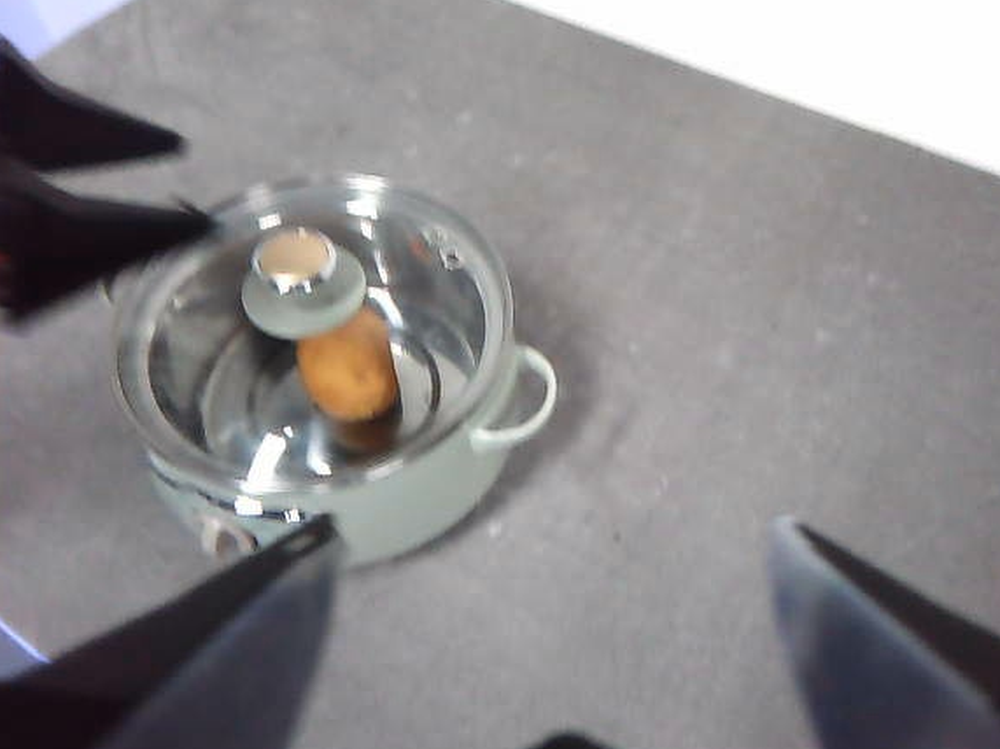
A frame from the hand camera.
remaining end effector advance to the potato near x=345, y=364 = 36.1cm.
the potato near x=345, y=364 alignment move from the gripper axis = Left 13.4cm, down 10.2cm.
